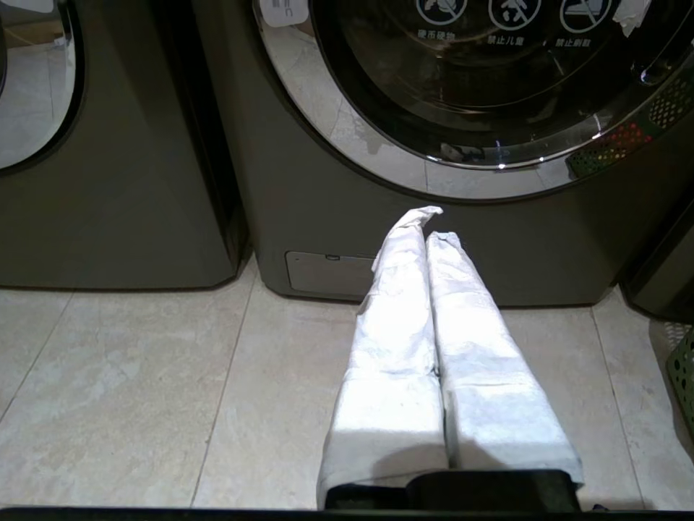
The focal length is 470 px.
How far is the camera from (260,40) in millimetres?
521

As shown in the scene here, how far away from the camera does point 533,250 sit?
29.98 inches

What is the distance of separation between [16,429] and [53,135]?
48.0cm

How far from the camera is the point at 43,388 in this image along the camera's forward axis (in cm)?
83.0

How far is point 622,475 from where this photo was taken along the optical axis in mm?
707

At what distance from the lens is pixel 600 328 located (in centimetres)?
87.9

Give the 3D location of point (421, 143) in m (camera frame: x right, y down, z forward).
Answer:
(0.098, -0.152, 0.608)

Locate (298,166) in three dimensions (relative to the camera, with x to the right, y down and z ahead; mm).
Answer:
(-66, -131, 660)

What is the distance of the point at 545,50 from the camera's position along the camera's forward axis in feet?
1.68

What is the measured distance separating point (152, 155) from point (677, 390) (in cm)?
92.5

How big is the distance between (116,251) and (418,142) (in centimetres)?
56.5

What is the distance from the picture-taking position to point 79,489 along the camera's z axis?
0.73m

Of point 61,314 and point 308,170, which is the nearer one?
point 308,170

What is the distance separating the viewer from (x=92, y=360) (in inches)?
33.84

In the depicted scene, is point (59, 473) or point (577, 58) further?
point (59, 473)

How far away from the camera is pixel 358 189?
0.68 metres

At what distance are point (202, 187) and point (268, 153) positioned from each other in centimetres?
16.4

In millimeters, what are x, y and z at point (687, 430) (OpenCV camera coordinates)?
(574, 288, 742)

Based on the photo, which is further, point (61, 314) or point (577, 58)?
point (61, 314)

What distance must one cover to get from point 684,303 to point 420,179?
593 millimetres

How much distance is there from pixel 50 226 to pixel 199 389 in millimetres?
362
